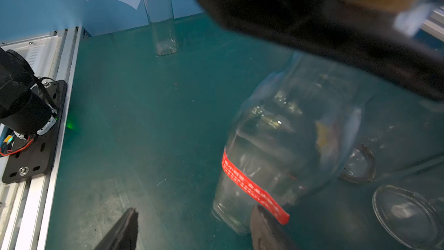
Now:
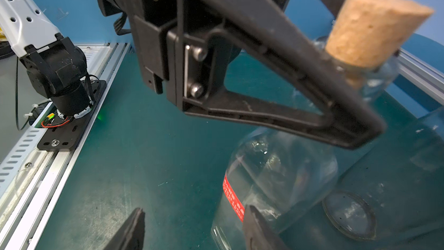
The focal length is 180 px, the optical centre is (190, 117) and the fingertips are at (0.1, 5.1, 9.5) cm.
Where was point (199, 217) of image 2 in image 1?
[208, 206]
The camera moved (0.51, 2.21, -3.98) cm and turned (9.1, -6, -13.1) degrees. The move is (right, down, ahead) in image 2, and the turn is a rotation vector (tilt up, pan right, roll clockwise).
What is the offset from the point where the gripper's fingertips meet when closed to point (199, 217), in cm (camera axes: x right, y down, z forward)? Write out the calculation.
Match in image 1: (208, 206)
Lens distortion: small
Corrected for the turn = (208, 206) rotated by (-9.1, 6, 13.1) degrees = (203, 250)
Shift in y = 250 - 217 = 33 px
Pixels from centre = 250 - 117 = 133 px
Depth = (focal length * move down - pixels from centre * move ahead) / shift = (180 * 2.21 - 133 * (-3.98)) / 33 = (397.8 - (-529.34)) / 33 = 927.14 / 33 = 28.1 cm
Right of the camera: about 1.4 cm
Down from the camera: about 14.6 cm
From the fingertips = (right, down, depth) - fingertips = (1.4, 14.6, 28.1) - (0.1, 5.1, 9.5) = (1.3, 9.5, 18.6) cm
Would the fingertips close on that exact spot? no
